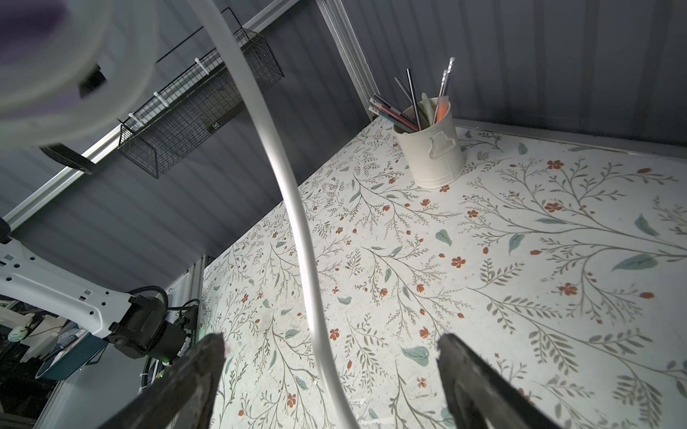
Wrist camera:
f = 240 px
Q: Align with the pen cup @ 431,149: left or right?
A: right
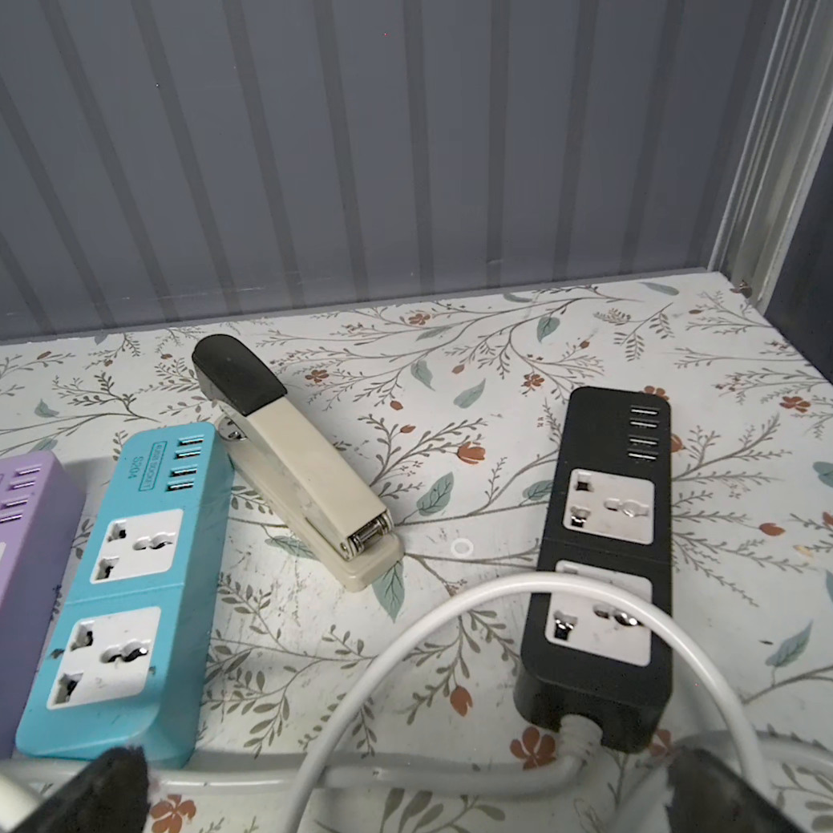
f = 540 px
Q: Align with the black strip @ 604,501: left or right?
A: right
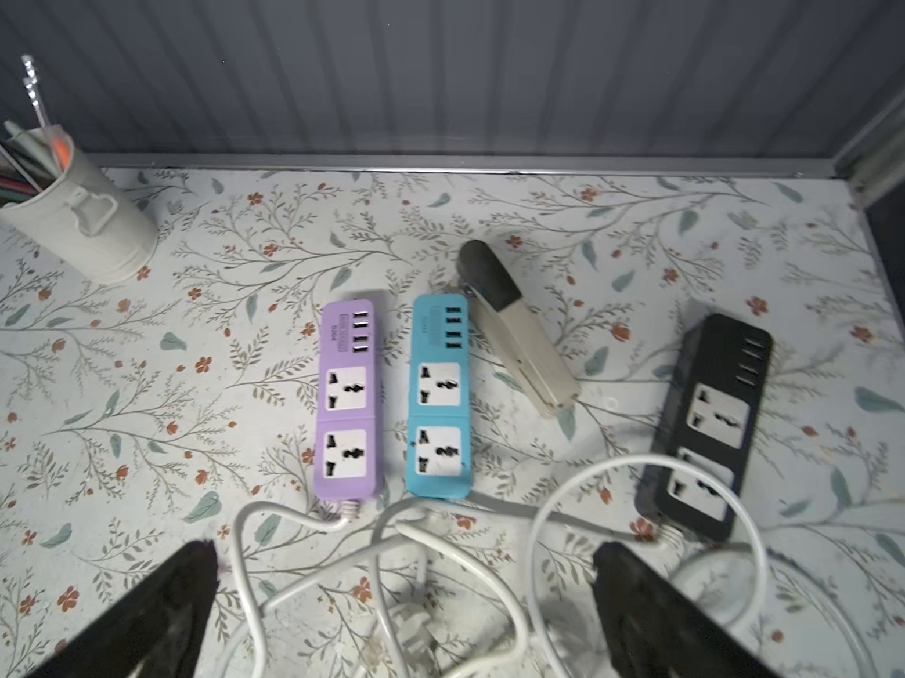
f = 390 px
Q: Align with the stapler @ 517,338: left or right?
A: right
